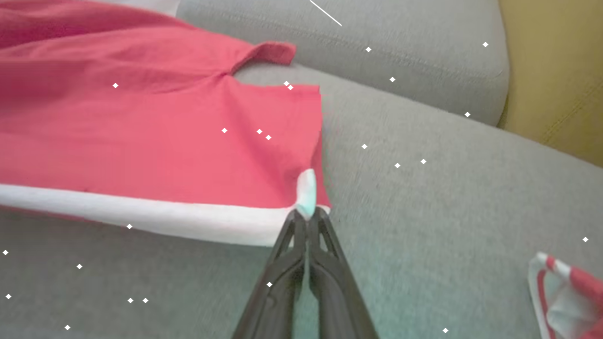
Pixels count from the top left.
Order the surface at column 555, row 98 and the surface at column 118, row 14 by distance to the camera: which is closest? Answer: It's the surface at column 118, row 14.
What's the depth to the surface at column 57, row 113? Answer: Its depth is about 0.207 meters.
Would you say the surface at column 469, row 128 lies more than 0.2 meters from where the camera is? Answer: Yes.
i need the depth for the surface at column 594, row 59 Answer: Depth: 0.313 meters.
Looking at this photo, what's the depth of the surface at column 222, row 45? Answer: Estimated at 0.286 meters.
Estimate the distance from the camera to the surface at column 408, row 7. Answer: The surface at column 408, row 7 sits about 0.453 meters away.
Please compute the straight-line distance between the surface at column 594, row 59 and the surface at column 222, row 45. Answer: roughly 0.412 meters
